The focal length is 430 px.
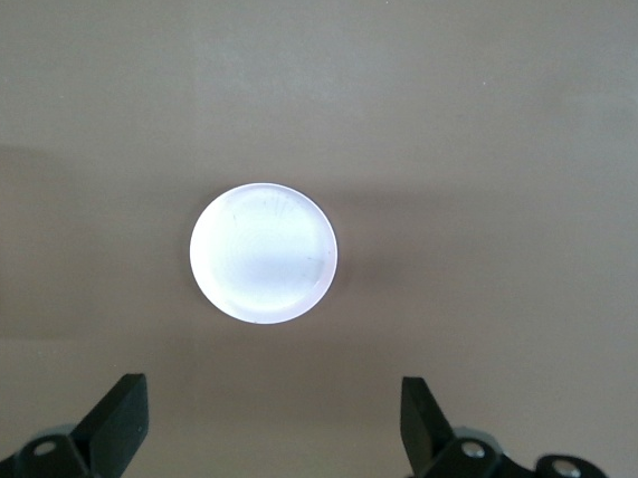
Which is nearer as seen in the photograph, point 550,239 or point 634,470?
point 550,239

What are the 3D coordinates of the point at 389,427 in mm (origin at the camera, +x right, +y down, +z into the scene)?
(101, 272, 632)

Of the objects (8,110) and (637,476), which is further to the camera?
(637,476)

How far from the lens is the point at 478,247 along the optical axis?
0.571 meters

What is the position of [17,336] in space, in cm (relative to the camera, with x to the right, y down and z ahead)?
(-41.2, 13.4, 57.7)

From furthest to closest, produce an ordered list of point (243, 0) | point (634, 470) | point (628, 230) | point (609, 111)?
1. point (634, 470)
2. point (628, 230)
3. point (609, 111)
4. point (243, 0)

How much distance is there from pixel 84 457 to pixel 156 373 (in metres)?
0.534

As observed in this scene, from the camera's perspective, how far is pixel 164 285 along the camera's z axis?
56.7 centimetres

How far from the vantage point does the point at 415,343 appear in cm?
60.1

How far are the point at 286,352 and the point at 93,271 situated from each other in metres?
0.278

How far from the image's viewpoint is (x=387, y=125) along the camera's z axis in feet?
1.729

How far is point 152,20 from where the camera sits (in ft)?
1.596

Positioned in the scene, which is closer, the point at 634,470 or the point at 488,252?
the point at 488,252

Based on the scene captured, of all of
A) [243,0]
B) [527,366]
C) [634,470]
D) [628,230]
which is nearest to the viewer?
[243,0]

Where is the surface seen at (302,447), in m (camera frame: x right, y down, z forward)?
(-0.025, 0.305, 0.635)

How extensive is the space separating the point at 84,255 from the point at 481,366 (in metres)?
0.559

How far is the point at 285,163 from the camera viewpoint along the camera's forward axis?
53.3 centimetres

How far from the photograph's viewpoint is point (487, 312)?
594 mm

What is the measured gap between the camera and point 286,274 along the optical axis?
567 millimetres

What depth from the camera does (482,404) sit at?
0.629 metres

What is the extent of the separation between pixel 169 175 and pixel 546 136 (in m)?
0.472

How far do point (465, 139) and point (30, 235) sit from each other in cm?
56.5

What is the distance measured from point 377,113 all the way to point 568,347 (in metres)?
0.422
